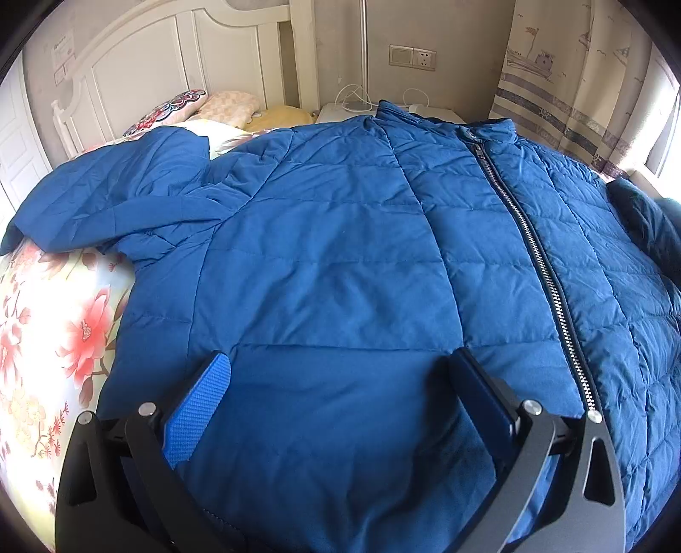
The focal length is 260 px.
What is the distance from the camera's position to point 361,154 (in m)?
0.209

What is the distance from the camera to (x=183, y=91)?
2.262ft

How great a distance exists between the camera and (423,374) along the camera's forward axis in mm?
102

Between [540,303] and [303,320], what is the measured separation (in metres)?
0.129

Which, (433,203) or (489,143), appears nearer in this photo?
(433,203)

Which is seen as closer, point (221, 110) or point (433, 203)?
point (433, 203)

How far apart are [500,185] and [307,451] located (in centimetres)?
23.9

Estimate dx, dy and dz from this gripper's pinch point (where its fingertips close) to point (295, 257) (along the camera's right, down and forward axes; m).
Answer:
(-0.023, -0.047, 0.007)

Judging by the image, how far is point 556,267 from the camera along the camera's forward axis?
0.426ft

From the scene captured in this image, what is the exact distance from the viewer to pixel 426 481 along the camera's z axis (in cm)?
7.4

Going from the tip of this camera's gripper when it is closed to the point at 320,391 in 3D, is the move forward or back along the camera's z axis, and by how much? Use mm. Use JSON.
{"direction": "back", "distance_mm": 32}

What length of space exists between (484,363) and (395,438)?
0.164 feet

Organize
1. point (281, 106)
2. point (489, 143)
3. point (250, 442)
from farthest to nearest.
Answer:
point (281, 106), point (489, 143), point (250, 442)

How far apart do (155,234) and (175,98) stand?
2.698ft

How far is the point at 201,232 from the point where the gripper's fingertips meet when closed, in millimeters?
109

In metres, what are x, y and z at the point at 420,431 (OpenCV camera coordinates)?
(0.032, 0.060, 0.088)

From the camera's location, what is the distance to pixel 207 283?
124 mm

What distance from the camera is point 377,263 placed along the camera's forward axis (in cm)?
13.5

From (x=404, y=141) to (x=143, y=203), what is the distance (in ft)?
0.762

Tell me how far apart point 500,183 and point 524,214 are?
44 mm

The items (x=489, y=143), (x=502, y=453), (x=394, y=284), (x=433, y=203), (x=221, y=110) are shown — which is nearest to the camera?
(x=502, y=453)

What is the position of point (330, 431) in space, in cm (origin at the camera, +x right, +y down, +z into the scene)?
(-0.4, 5.8, 8.9)

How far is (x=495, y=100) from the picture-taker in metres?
0.578

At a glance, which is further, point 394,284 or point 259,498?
point 394,284

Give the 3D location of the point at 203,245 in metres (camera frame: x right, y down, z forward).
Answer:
(-0.081, -0.021, 0.140)

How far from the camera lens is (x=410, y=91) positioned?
2.522ft

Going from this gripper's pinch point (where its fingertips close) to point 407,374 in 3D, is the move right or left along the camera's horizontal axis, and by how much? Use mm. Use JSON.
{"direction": "right", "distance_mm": 28}
